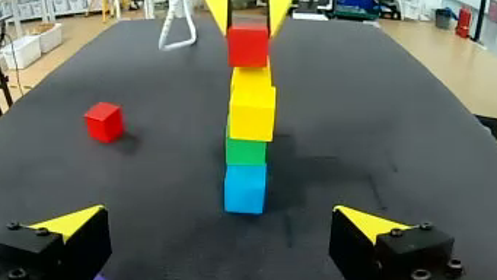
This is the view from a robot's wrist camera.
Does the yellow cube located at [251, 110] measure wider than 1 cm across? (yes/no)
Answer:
yes
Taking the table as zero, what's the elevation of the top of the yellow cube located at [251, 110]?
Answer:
about 9.0 cm
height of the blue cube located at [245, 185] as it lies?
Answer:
about 3.1 cm
